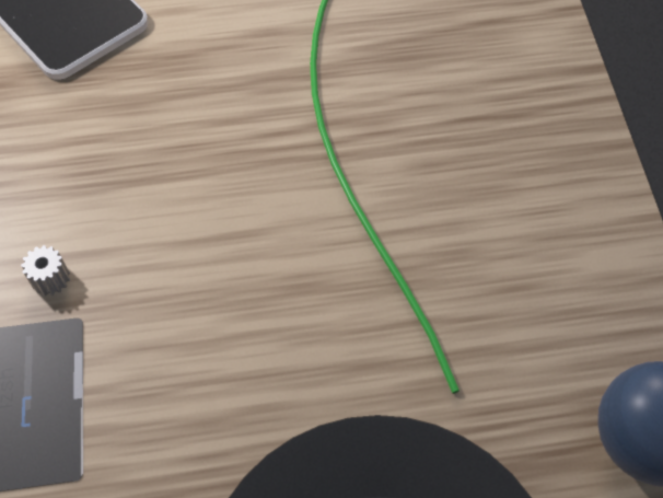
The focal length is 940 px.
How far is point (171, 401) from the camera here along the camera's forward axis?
47.4 centimetres

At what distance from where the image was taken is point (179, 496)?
1.479 feet

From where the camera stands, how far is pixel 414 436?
448 millimetres

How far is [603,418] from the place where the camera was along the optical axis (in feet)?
1.42

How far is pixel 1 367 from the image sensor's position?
1.584 ft

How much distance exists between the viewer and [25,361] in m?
0.48

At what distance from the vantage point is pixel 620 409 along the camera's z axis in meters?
0.42

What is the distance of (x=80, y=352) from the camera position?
0.49 metres

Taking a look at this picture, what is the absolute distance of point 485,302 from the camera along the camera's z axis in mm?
499
